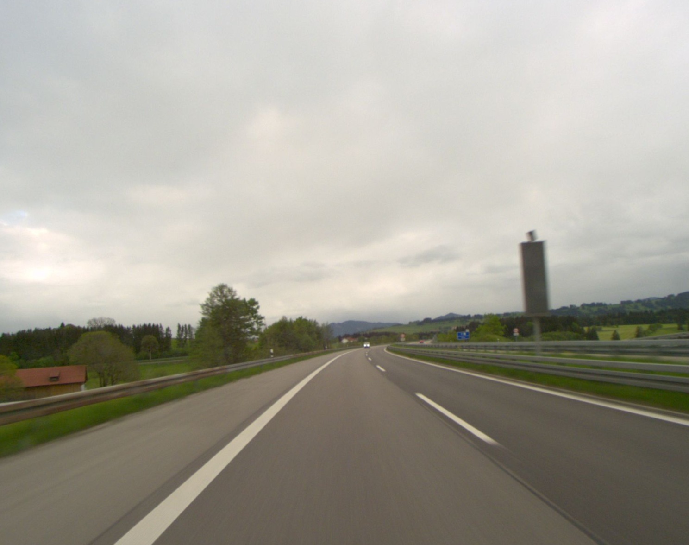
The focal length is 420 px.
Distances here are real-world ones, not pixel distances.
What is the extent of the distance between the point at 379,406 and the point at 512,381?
7.67 m

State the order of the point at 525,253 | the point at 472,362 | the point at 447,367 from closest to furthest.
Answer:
the point at 525,253
the point at 472,362
the point at 447,367

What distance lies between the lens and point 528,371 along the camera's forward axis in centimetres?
1552

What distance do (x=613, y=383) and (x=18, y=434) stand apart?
13.2m

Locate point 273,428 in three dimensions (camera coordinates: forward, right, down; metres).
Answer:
(8.04, -1.44, 3.12)

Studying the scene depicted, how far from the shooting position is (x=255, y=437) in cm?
726

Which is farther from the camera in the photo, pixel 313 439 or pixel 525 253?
pixel 525 253

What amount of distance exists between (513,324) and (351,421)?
68046 mm

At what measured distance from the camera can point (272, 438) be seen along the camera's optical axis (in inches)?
282

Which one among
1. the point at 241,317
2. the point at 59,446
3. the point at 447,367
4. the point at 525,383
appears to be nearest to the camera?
the point at 59,446

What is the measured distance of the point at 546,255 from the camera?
1867 cm

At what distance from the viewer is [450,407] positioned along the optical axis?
10.4 metres

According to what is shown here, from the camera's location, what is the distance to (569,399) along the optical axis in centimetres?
1141

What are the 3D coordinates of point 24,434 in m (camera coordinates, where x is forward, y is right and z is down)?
(6.69, -5.47, 2.73)

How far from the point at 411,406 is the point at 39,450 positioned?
808cm

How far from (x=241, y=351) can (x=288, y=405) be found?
35145 millimetres

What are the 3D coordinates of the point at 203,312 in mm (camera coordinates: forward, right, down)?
(41108, -13966, 3935)

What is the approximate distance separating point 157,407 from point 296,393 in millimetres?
4630

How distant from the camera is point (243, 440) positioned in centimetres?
701

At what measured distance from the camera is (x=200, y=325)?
1581 inches

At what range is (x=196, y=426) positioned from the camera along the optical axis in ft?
27.8

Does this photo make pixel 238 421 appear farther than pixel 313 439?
Yes

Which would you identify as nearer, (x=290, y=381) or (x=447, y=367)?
(x=290, y=381)
